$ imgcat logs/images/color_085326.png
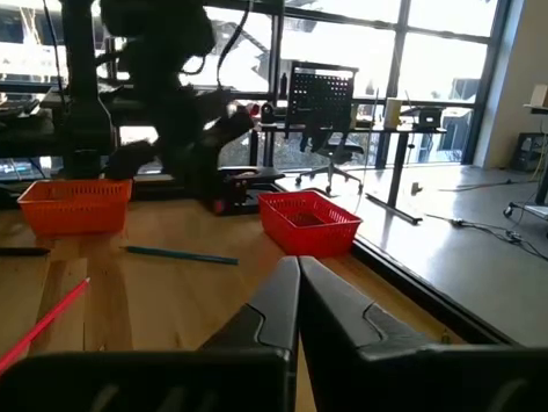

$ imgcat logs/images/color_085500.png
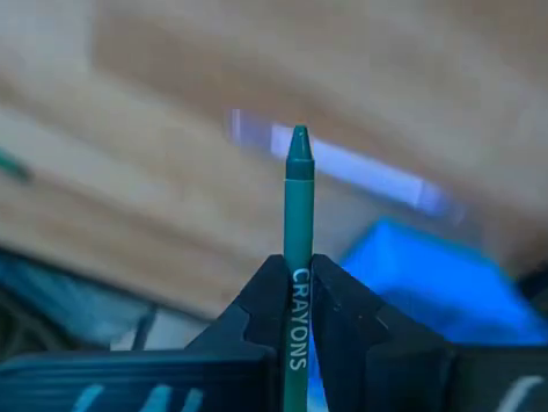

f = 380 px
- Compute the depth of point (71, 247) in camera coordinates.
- 0.29 meters
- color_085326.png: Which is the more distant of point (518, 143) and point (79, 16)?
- point (518, 143)
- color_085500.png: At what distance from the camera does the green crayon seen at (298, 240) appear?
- 0.10 meters
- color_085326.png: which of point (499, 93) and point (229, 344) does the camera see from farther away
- point (499, 93)
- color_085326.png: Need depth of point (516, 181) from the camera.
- 4.64 meters
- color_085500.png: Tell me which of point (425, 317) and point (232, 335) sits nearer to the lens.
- point (232, 335)
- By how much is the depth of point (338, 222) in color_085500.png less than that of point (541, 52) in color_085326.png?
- 4.58 meters
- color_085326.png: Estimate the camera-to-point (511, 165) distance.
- 5.27 meters
